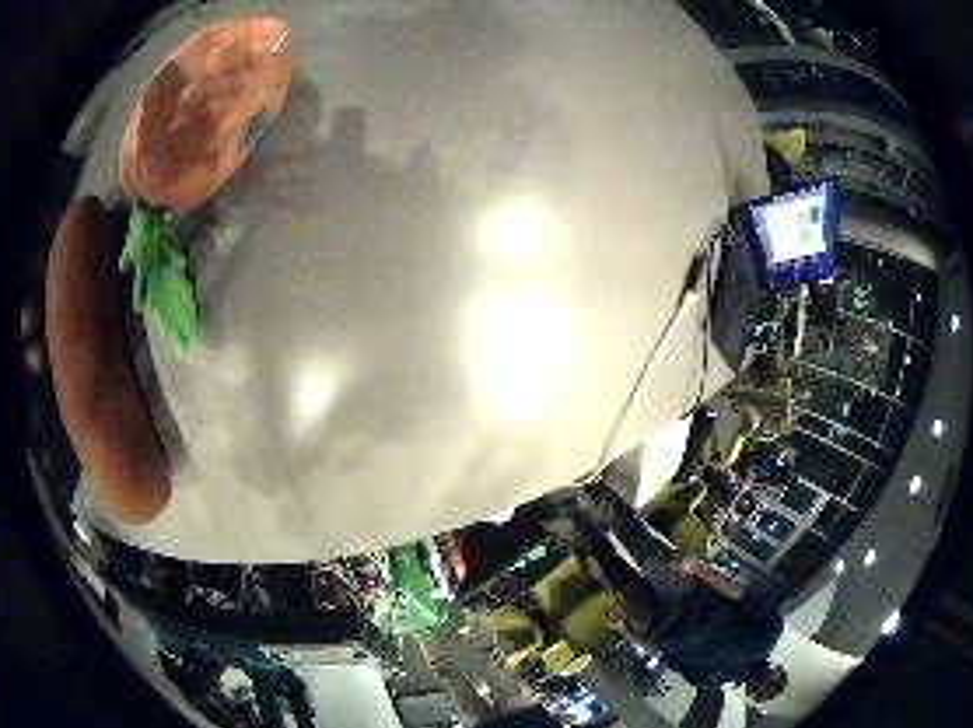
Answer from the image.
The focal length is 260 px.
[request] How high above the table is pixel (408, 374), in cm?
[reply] 0.0 centimetres
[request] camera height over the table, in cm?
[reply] 17.0 centimetres
